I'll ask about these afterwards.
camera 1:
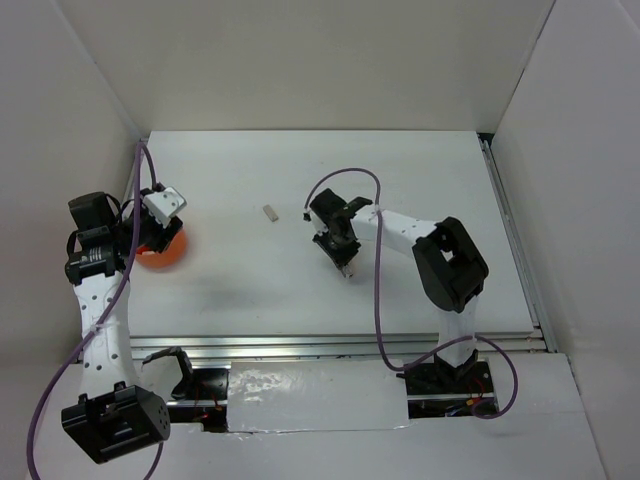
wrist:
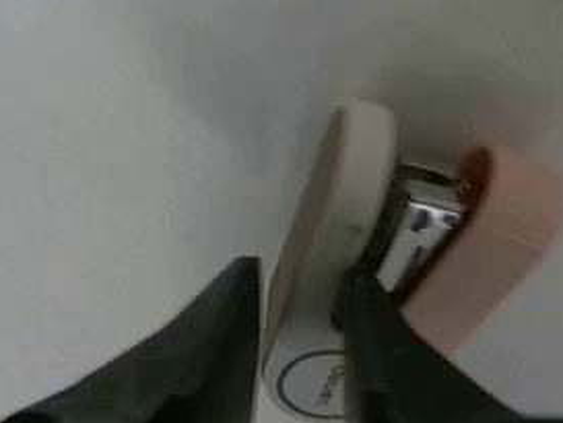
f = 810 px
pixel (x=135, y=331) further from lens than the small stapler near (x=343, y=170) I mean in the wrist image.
Yes
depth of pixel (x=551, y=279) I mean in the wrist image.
17.3 cm
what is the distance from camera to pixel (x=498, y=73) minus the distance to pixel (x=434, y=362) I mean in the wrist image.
4.7 cm
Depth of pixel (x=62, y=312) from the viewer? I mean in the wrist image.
18.7 cm
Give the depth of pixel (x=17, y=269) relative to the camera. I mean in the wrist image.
18.0 cm
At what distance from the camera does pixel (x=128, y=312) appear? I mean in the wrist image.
18.6 cm
